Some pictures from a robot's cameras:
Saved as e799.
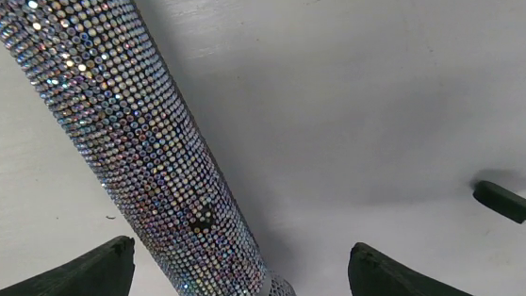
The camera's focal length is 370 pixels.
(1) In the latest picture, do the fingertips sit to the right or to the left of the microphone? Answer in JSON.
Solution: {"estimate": "right"}
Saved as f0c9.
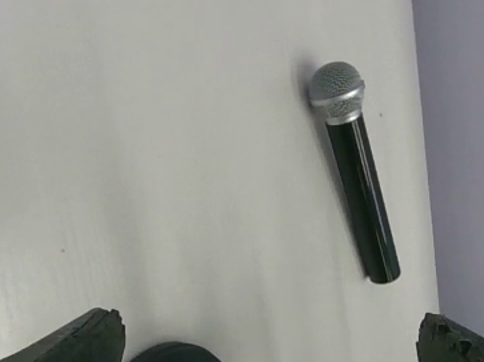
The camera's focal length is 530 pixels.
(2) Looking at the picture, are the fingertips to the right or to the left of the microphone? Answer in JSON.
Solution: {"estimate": "left"}
